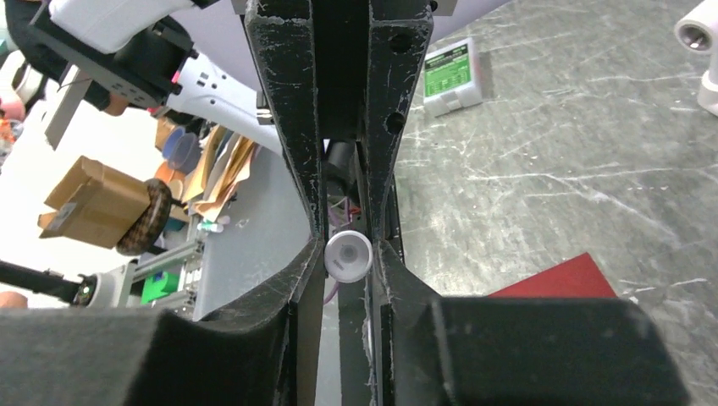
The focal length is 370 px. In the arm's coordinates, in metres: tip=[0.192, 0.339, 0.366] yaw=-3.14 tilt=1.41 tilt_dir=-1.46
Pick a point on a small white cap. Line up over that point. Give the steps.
Small white cap: pixel (347, 251)
Spot straight below the gripper: (535, 347)
Error right in the image ≈ 0.002 m
Error up in the image ≈ -0.004 m
Image right, in the arm's axes = (cos(yaw), sin(yaw)) = (cos(-3.14), sin(-3.14)) = (-1.000, -0.002)
Image up, in the arm's axes = (-sin(yaw), cos(yaw)) = (0.002, -1.000)
Move = error right × image right + error up × image up = 0.002 × (-1.000, -0.002) + (-0.004) × (0.002, -1.000) = (-0.002, 0.004) m
Target = tip + move = (0.192, 0.339) + (-0.002, 0.004) = (0.190, 0.343) m
Distance to move = √((-0.002)² + 0.004²) = 0.004 m
Lined up already (within 0.02 m)? 0.004 < 0.02, so yes
